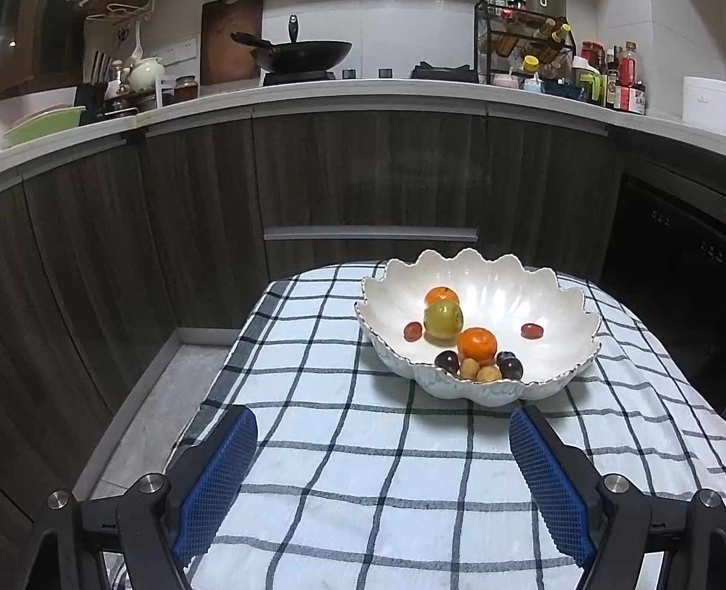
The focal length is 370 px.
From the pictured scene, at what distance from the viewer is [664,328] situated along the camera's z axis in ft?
2.05

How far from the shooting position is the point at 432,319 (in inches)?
16.33

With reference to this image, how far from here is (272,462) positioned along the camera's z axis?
11.32 inches

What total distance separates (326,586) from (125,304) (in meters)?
0.96

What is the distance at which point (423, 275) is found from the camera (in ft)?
1.65

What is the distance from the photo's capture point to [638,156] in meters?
0.68

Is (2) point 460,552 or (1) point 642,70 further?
(1) point 642,70

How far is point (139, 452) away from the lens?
0.80 m

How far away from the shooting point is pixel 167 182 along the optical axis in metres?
0.91

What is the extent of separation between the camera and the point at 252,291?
3.535 ft

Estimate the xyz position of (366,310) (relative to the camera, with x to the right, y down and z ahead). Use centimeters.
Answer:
(0.4, 1.7, 40.3)

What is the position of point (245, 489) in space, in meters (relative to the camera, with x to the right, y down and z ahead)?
(-0.099, 0.159, 0.261)

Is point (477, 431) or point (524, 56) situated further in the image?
point (524, 56)

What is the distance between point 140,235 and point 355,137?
678 mm

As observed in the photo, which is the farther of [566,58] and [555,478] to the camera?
[566,58]

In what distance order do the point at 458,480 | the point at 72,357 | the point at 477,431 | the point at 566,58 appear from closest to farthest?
the point at 458,480 < the point at 477,431 < the point at 72,357 < the point at 566,58

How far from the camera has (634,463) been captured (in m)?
0.25

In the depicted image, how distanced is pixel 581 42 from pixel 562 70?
0.675 feet

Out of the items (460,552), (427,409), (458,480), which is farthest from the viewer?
(427,409)

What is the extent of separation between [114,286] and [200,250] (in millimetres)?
288

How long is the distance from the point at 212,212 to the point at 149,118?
34.2cm

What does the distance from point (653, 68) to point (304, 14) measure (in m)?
1.24

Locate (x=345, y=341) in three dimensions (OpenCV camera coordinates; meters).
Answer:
(-0.021, 0.056, 0.443)
